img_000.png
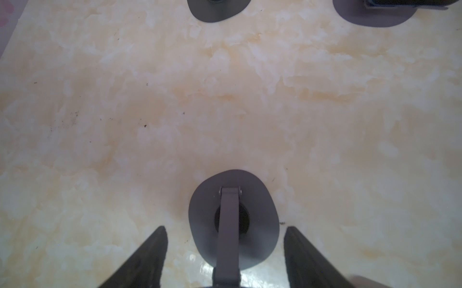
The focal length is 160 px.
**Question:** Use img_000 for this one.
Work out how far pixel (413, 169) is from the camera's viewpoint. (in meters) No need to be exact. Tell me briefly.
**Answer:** The camera is 0.14 m from pixel (413, 169).

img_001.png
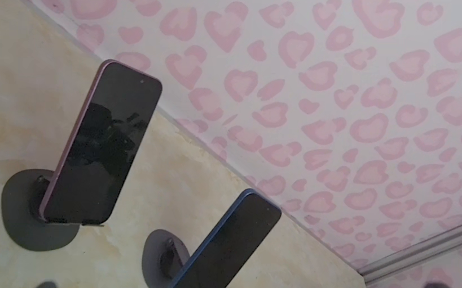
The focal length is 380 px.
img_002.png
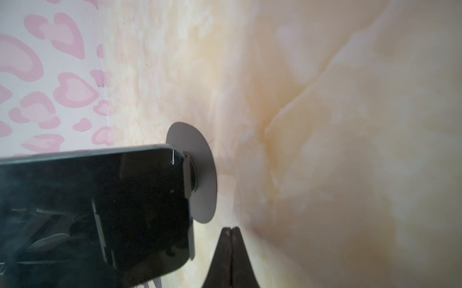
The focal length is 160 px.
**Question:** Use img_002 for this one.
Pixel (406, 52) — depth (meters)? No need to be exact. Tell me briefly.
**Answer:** The depth is 0.04 m.

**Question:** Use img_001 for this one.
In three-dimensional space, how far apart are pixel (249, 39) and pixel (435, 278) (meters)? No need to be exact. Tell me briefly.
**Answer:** About 0.73 m apart.

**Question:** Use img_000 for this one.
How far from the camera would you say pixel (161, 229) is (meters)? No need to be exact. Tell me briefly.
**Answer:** Roughly 0.09 m from the viewpoint.

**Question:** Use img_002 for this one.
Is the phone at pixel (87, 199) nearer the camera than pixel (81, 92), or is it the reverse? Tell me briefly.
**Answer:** The phone at pixel (87, 199) sits closer.

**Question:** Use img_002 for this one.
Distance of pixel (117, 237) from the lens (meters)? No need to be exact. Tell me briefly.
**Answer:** Approximately 0.08 m.

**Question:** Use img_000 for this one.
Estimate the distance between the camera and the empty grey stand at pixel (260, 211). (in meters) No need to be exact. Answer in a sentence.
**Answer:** The camera is 0.15 m from the empty grey stand at pixel (260, 211).

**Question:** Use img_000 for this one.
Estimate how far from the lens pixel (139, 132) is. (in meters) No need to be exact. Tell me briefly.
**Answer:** The depth is 0.18 m.

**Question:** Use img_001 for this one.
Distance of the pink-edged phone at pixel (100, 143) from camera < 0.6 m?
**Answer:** yes

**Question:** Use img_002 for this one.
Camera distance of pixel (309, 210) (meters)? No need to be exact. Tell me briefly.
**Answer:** Somewhere near 0.07 m.

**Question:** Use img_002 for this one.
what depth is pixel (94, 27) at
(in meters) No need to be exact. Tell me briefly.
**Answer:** Its depth is about 0.33 m.

